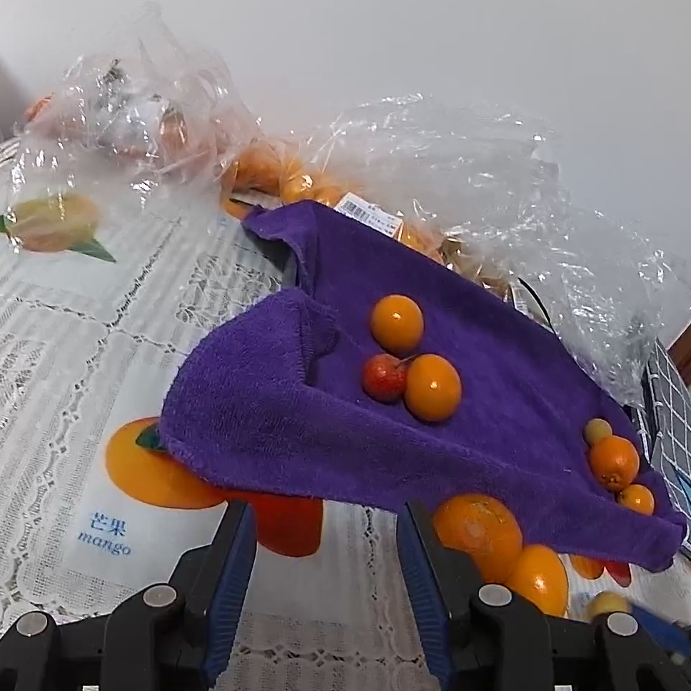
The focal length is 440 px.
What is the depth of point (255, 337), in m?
0.161
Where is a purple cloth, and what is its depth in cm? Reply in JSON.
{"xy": [268, 405], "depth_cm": 14.9}
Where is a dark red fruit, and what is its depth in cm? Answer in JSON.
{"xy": [382, 377], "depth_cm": 21.7}
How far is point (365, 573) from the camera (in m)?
0.157
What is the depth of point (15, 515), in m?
0.106
